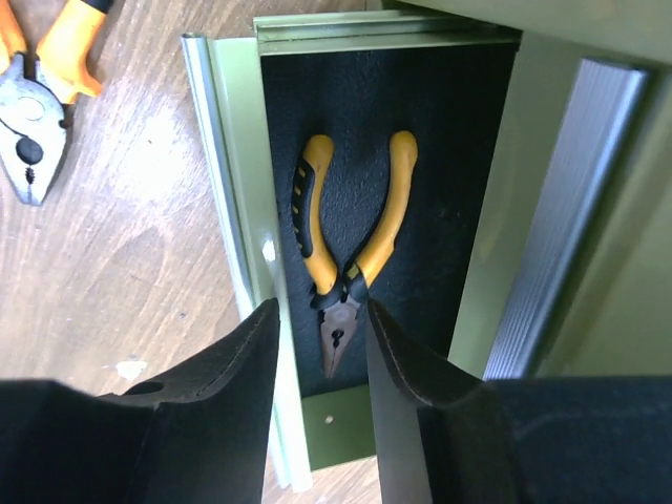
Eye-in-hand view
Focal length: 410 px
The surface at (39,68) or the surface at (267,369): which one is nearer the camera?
surface at (267,369)

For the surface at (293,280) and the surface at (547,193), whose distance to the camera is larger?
surface at (293,280)

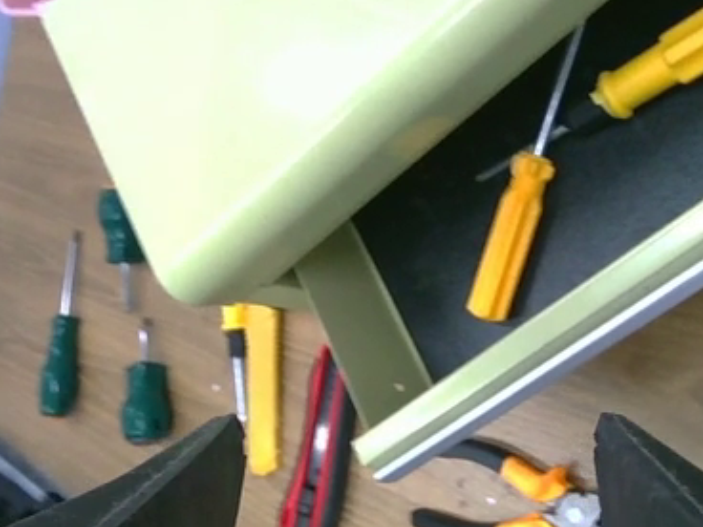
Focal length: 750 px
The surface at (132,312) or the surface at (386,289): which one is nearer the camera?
surface at (386,289)

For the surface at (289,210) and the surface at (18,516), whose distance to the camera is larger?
surface at (18,516)

